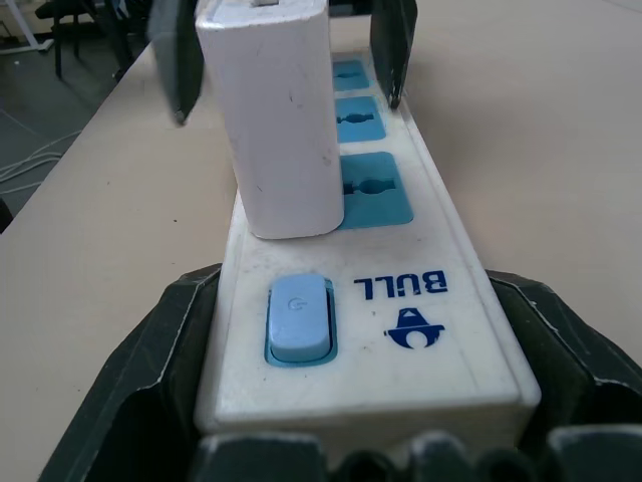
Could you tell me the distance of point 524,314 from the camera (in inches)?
2.85

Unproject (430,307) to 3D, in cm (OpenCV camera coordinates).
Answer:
(2.2, 1.3, 7.4)

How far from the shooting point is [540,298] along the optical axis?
0.073 meters

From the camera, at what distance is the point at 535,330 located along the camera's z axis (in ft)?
0.226

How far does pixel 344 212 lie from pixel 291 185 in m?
0.018

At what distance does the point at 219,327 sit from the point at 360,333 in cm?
2.6

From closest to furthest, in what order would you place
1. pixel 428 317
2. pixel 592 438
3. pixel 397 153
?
1. pixel 592 438
2. pixel 428 317
3. pixel 397 153

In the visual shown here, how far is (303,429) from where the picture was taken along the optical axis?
62mm

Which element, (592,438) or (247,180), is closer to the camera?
(592,438)

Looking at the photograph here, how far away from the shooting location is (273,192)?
85mm

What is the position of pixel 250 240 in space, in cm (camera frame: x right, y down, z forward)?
(-1.5, 0.0, 9.3)

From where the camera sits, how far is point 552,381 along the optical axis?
6.4 cm

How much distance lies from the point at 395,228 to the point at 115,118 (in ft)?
0.758

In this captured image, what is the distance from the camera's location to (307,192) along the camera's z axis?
0.280 ft

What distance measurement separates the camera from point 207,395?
2.56 inches

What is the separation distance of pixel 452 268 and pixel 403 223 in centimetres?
1.7

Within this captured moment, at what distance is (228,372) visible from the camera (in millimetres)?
68

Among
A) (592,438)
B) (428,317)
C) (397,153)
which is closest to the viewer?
(592,438)

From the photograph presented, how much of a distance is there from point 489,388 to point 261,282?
46mm

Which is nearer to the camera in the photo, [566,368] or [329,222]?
[566,368]

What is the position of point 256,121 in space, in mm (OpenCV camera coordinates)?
(-11, -23, 76)
